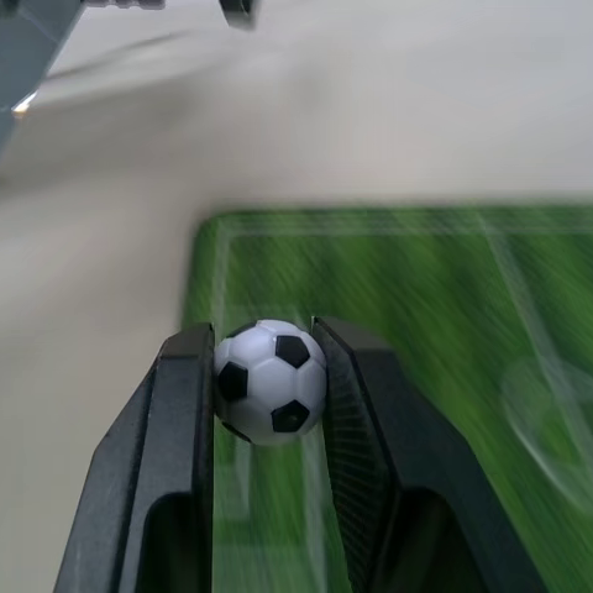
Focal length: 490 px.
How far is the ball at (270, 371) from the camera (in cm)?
9.1
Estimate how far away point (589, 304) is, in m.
0.163
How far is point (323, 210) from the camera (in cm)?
20.4
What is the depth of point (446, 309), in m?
0.167
